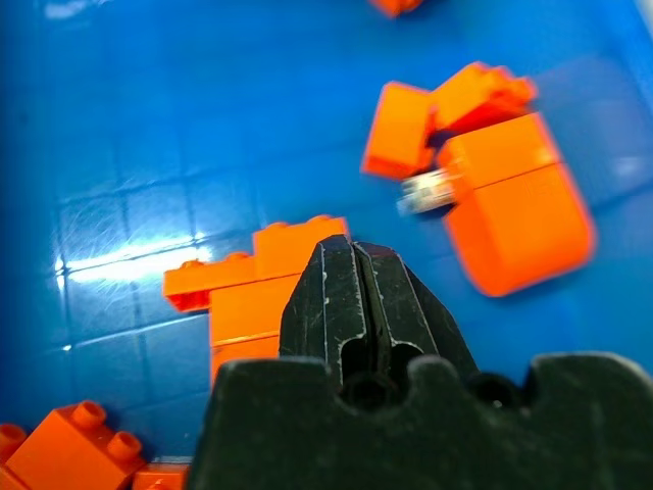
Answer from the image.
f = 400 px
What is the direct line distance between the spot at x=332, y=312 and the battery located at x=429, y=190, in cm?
Estimated: 8.0 cm.

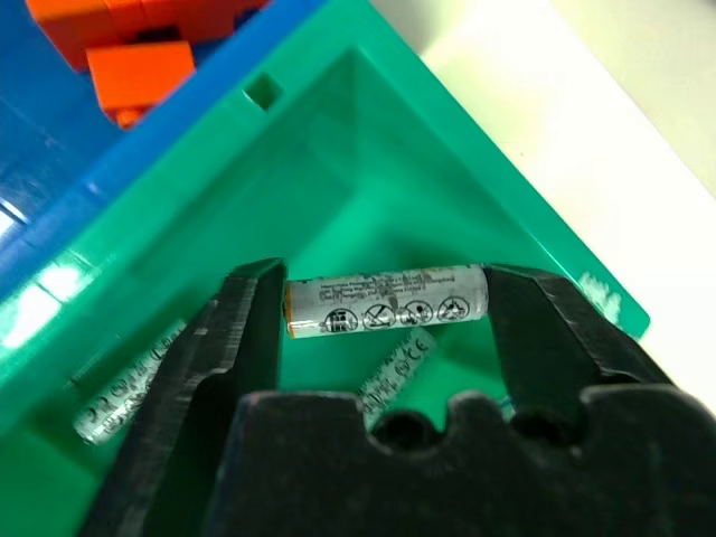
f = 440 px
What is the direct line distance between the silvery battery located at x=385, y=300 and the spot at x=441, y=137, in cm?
Estimated: 4.3 cm.

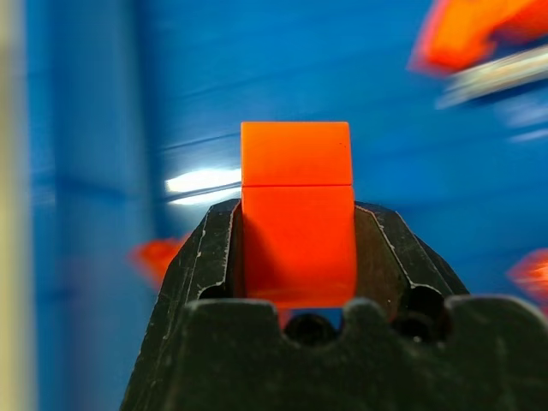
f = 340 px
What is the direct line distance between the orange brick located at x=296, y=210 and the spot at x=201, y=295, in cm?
Estimated: 4.1 cm.

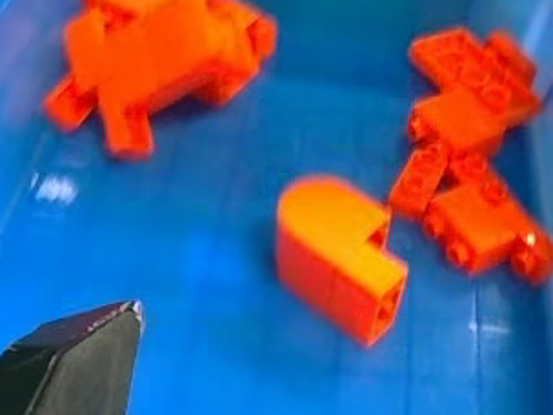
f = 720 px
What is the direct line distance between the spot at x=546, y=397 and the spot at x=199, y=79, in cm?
Estimated: 17.0 cm.

